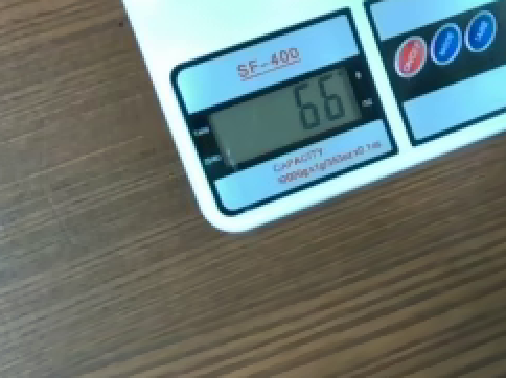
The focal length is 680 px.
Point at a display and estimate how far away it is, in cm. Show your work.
Location: (308, 107)
Edge pixels: (217, 143), (351, 90)
Size in the image = sqrt((351 - 217)^2 + (143 - 90)^2) = 144 px
True size: about 5.1 cm
Depth = focal length * true size / size in the image = 680 * 5.1 / 144 = 24.1 cm
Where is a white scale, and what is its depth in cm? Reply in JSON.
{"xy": [354, 49], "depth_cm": 24.3}
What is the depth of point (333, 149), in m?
0.243
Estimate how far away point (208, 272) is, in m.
0.251
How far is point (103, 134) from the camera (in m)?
0.249
